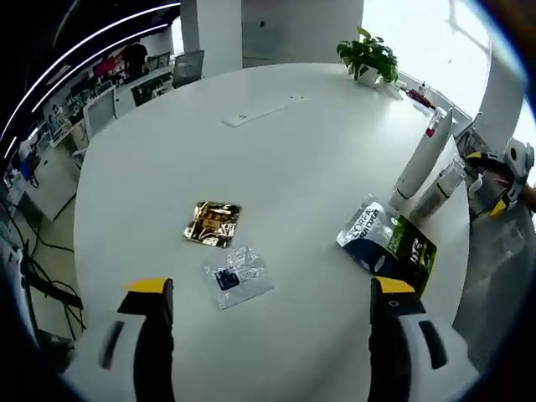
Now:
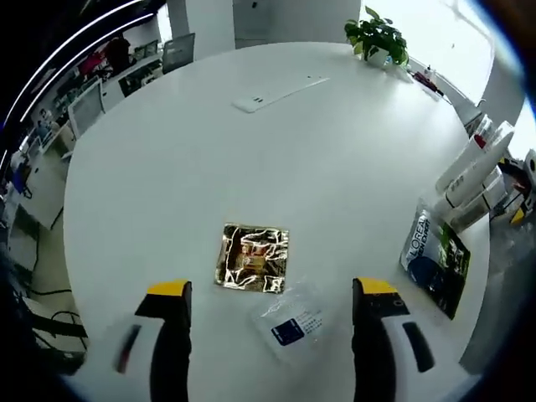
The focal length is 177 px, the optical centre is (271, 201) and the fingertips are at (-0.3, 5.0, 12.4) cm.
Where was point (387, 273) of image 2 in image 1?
[324, 247]
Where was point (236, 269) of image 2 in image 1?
[200, 228]
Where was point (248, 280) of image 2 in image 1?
[206, 237]
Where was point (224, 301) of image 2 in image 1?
[187, 250]
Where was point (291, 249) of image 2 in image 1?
[241, 219]
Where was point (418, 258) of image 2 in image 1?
[359, 239]
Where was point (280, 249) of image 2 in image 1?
[233, 218]
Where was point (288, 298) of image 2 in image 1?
[231, 252]
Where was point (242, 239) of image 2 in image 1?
[208, 209]
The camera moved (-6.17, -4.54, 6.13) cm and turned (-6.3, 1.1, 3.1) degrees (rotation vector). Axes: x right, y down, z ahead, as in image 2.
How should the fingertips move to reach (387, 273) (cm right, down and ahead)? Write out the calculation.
Same point in image 1: (324, 247)
Lens distortion: too large to triangulate
Depth by eye ≈ 14.3 cm
Right of the camera ≈ 12.1 cm
Down from the camera ≈ 7.5 cm
From the fingertips = (right, down, depth) − fingertips = (12.1, 7.5, 14.3) − (-0.3, 5.0, 12.4) = (12.4, 2.5, 1.9) cm
Between the fingers? no
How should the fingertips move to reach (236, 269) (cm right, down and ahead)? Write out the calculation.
Same point in image 1: (200, 228)
Lens distortion: small
Corrected for the turn = (200, 228) rotated by (6.3, -1.1, -3.1) degrees = (198, 212)
Shift in y = 212 − 269 = -57 px
Pixels from centre = 212 − 201 = 11 px
Depth = (focal length × move down − pixels from centre × move ahead) / shift = (177 × (-4.54) − 11 × 6.13) / (-57) = (-803.58 − 67.43) / (-57) = -871.01 / (-57) = 15.3 cm
Right of the camera ≈ -3.2 cm
Down from the camera ≈ 6.3 cm
From the fingertips = (right, down, depth) − fingertips = (-3.2, 6.3, 15.3) − (-0.3, 5.0, 12.4) = (-2.9, 1.3, 2.9) cm
Between the fingers? no
